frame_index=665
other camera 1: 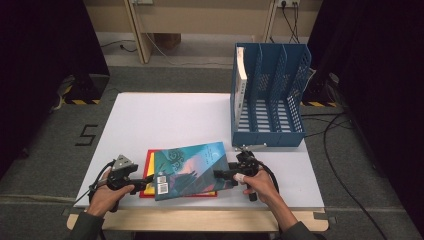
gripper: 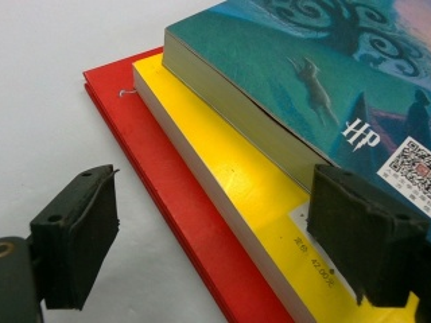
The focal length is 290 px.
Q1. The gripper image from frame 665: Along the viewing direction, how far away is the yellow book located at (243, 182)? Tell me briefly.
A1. Close to 113mm.

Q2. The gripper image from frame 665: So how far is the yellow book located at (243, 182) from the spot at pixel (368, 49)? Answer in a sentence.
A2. My estimate is 86mm.

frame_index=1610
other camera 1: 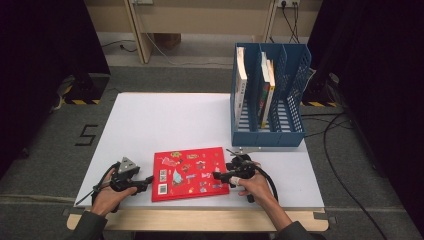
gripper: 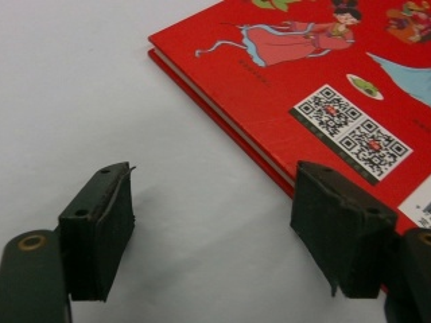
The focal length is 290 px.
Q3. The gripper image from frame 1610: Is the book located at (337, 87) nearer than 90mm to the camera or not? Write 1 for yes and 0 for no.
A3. 0

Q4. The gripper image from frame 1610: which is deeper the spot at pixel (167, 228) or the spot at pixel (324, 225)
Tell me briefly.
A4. Farther: the spot at pixel (167, 228)

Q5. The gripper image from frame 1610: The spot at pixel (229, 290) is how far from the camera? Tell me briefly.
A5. Roughly 100mm.

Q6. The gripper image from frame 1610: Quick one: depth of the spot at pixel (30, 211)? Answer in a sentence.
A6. That's 105mm.

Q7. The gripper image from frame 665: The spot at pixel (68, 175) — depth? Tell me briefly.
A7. Roughly 133mm from the viewpoint.

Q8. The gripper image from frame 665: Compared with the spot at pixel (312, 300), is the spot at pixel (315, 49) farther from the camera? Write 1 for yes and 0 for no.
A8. 1

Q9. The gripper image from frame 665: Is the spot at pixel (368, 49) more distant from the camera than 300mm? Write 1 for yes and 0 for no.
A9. 0

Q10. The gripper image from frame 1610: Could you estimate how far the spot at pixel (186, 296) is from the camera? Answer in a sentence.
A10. I'd estimate 97mm.

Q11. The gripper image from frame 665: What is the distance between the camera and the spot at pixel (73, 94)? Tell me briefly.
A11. 156mm, roughly.

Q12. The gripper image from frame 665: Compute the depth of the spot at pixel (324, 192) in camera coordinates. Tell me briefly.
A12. Around 83mm.

